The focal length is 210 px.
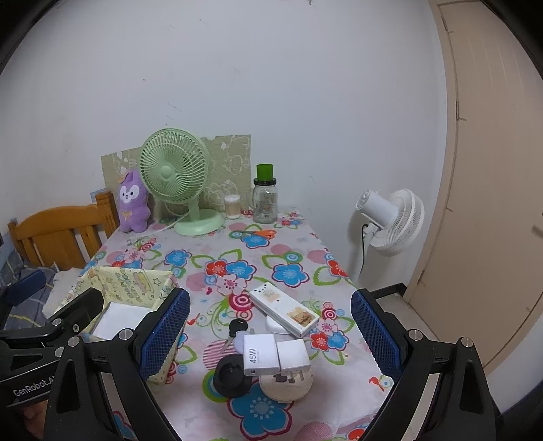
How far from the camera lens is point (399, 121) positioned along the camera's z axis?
0.72m

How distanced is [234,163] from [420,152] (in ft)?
3.01

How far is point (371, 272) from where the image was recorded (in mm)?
1116

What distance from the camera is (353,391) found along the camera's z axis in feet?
0.68

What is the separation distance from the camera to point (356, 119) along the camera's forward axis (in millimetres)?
698

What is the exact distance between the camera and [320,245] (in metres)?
0.56

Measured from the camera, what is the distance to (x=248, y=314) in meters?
0.35

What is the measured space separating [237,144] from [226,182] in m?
0.15

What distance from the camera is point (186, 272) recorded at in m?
0.45

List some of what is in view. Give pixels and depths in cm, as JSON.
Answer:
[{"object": "black-headed key", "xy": [234, 328], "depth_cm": 31.9}, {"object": "white floor fan", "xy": [394, 220], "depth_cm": 69.6}, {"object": "black round cap", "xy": [231, 375], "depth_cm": 23.7}, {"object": "pale disc", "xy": [287, 385], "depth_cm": 22.2}, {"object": "white power strip", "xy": [283, 310], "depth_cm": 30.6}]

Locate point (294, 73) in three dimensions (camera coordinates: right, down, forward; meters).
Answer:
(0.088, -0.568, 0.583)

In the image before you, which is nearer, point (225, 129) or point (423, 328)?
point (225, 129)

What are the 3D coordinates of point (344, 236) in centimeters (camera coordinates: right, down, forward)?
(35.3, 2.0, 94.5)

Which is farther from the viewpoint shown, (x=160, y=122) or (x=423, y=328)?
(x=423, y=328)

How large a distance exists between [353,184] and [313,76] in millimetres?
477

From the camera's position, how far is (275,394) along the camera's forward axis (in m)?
0.21

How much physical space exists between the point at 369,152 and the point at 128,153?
964 mm

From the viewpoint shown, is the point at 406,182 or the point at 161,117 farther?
the point at 406,182
